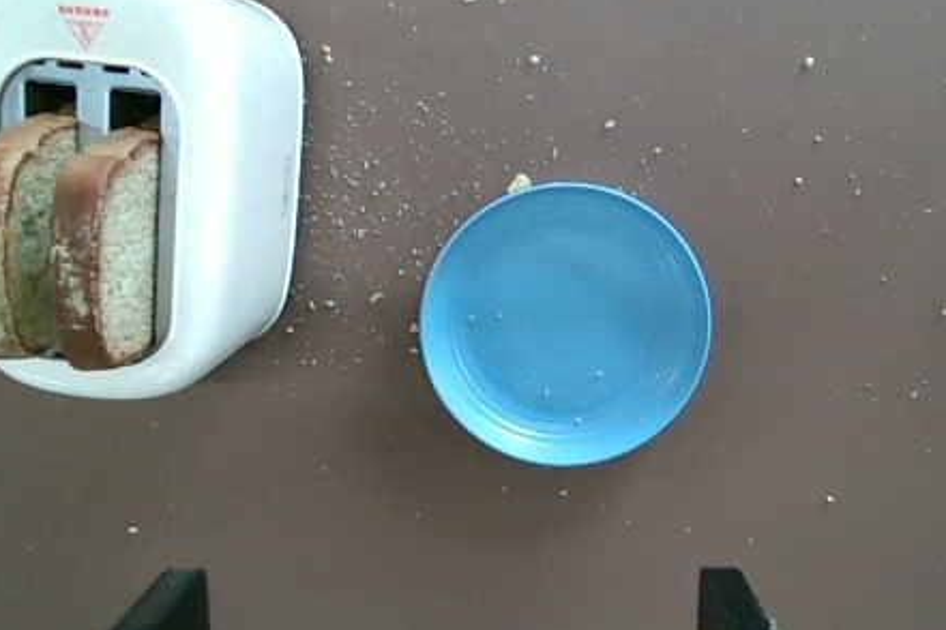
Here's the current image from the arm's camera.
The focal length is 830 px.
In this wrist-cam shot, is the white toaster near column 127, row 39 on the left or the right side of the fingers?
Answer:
Left.
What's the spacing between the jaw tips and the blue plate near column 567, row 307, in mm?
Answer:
416mm.
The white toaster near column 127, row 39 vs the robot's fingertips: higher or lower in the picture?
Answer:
Higher.
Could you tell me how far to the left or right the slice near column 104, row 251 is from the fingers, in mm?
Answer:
161mm left.
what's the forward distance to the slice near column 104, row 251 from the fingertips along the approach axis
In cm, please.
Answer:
18.9cm.
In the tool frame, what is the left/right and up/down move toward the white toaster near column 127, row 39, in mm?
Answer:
171mm left; 152mm up.
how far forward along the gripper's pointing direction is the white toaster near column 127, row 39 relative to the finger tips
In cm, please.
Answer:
24.1cm.
